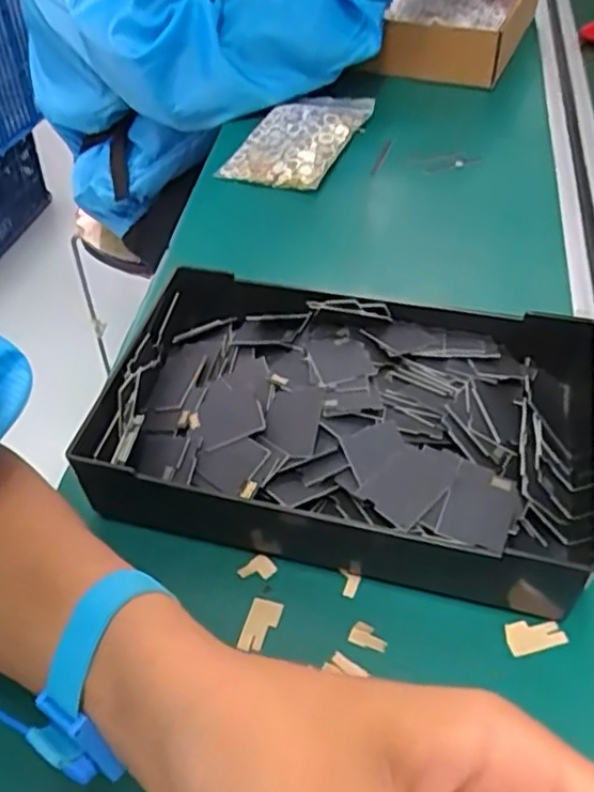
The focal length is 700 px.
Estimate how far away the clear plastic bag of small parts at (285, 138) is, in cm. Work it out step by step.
Edge pixels: (215, 176), (374, 101)
True span ≈ 15.8 cm
Span in pixels = √((374 - 215)² + (176 - 101)²) = 176 px
Distance = focal length · true span / span in pixels = 700 · 15.8 / 176 = 62.8 cm
